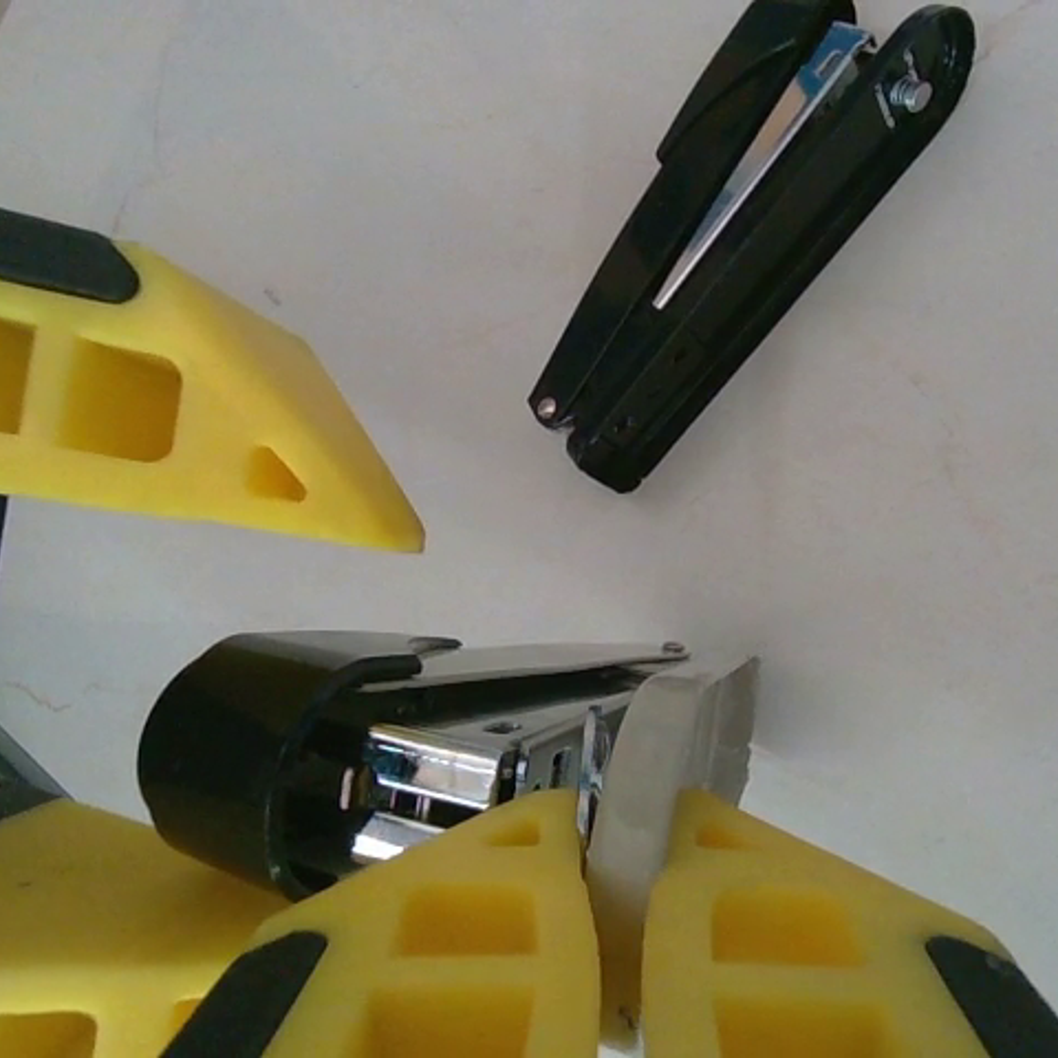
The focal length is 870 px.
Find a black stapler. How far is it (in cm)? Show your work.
Pixel: (807, 115)
Edges: (658, 148), (815, 274)
Size in the image = sqrt((815 - 658)^2 + (274 - 148)^2) = 201 px
True size ≈ 5.8 cm
Depth = focal length * true size / size in the image = 870 * 5.8 / 201 = 25.1 cm
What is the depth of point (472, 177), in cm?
31.4
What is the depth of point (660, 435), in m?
0.25
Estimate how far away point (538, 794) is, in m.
0.09
